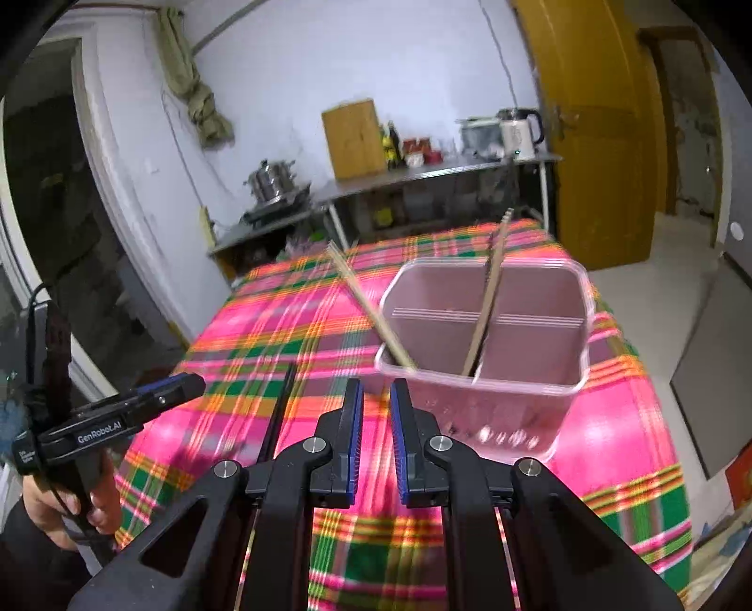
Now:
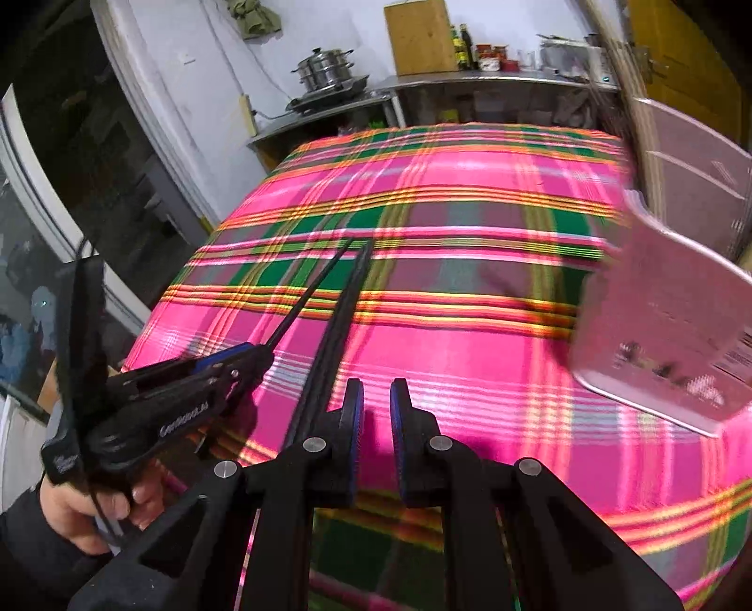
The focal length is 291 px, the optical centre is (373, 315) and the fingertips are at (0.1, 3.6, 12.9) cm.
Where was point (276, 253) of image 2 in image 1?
[236, 373]
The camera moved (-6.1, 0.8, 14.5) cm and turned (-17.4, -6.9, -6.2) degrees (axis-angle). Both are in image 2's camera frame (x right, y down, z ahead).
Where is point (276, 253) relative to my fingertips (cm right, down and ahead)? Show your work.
Same point in image 1: (236, 373)
Lens distortion: too large to triangulate
Depth: about 30.2 cm
Right of the camera: about -10.6 cm
Down from the camera: about -6.9 cm
Offset = (right, down, depth) - fingertips = (-10.6, -6.9, 30.2) - (0.1, 3.6, 12.9) = (-10.7, -10.5, 17.3) cm
Between the fingers? no
